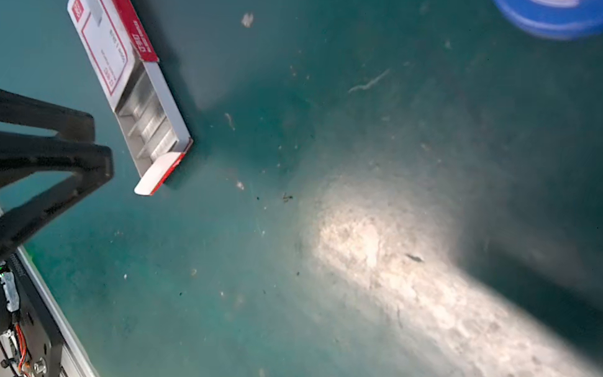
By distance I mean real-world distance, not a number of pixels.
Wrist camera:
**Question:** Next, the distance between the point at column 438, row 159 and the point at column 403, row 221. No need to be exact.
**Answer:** Approx. 2cm.

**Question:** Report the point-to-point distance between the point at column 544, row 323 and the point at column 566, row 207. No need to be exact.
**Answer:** Approx. 3cm.

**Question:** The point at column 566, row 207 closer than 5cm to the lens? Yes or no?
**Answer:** No.

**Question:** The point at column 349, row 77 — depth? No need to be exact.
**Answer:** Approx. 14cm.

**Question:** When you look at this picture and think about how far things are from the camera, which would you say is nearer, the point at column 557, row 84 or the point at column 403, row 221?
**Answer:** The point at column 557, row 84.

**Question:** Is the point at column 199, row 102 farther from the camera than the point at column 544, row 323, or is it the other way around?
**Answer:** The point at column 199, row 102.

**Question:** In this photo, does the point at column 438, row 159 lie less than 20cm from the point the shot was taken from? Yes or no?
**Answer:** Yes.

